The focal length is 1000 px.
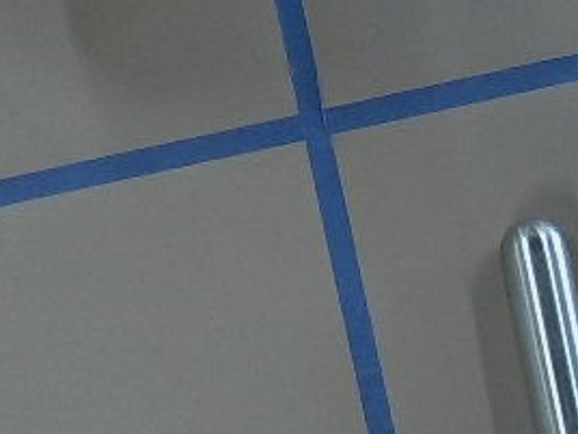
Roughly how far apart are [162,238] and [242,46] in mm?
77

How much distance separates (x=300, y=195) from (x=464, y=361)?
0.283ft

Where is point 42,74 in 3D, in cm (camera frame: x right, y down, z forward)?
(-9.0, -5.1, 38.6)

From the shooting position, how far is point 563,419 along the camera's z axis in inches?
13.46

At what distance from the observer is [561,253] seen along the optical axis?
35.0cm

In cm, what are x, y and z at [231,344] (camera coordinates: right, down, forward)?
(-2.1, 4.7, 37.1)

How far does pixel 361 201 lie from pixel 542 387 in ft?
0.310

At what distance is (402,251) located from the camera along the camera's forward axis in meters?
0.370

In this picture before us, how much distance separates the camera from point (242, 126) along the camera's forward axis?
1.243 ft

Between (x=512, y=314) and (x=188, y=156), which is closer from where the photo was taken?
(x=512, y=314)

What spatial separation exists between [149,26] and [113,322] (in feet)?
0.360

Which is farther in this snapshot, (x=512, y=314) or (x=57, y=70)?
(x=57, y=70)

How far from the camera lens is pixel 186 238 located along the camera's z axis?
0.376m

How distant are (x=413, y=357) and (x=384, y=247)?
0.042 m

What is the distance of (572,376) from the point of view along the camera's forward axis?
13.52 inches

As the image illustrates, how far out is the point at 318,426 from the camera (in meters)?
0.365

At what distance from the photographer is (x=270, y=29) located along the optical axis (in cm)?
38.2

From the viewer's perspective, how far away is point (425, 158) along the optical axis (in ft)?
1.223

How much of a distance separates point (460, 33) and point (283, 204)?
91mm

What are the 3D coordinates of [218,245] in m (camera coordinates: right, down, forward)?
(-0.026, 0.011, 0.375)

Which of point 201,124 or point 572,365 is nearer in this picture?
point 572,365
